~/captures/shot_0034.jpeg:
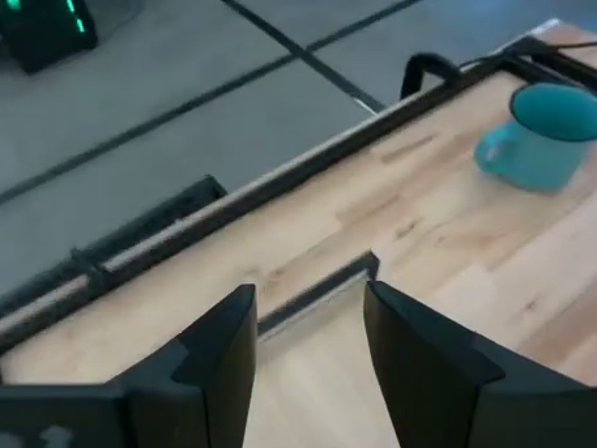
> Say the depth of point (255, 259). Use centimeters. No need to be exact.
53
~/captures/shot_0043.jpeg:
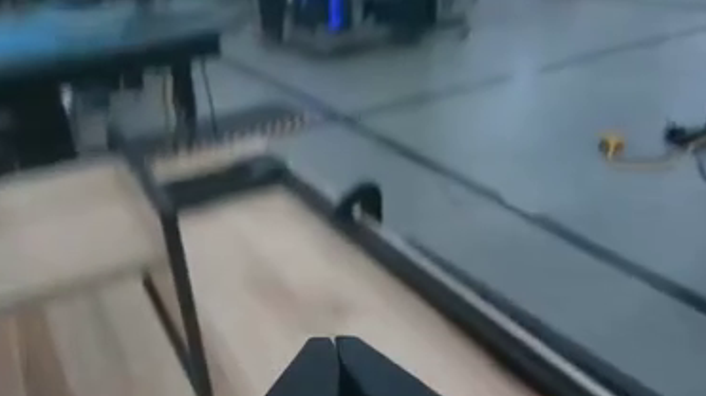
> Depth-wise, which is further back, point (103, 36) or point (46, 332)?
point (103, 36)
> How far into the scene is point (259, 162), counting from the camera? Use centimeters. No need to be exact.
86
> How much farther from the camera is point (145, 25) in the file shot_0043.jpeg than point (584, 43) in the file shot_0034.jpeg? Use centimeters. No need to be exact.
37
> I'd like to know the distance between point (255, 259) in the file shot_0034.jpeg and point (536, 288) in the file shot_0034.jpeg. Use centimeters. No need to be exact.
32
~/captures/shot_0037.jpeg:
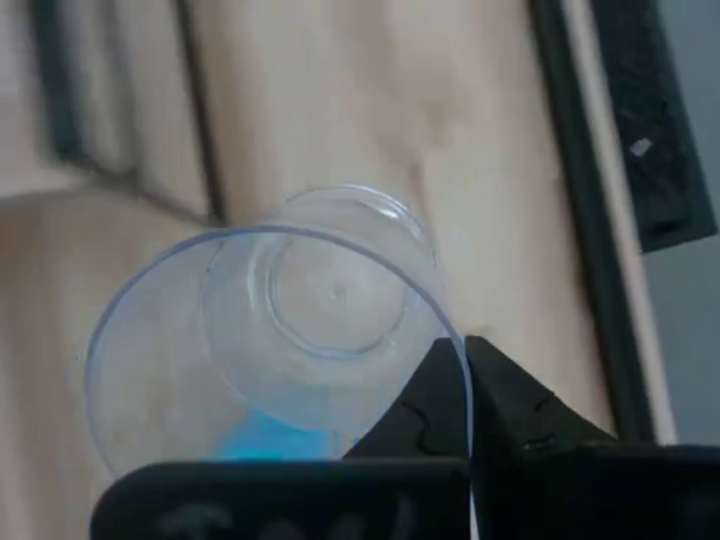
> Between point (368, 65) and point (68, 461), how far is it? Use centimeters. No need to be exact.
30
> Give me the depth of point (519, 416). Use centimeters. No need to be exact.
7
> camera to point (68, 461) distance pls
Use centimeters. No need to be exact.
29
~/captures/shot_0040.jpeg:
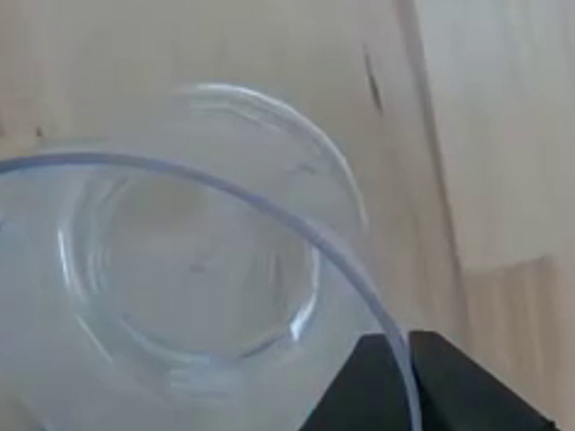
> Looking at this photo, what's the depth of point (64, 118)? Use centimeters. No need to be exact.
19
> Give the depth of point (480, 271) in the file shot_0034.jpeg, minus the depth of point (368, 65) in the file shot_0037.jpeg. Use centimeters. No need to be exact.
19
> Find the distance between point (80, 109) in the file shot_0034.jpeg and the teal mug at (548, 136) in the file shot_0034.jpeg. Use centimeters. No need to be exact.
222
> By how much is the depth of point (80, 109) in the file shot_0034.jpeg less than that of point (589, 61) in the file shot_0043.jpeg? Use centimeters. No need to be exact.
205
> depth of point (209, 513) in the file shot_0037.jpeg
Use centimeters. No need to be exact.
4
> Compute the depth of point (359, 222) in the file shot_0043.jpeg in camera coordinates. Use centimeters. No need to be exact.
70
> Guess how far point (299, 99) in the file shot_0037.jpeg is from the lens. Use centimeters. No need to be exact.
31
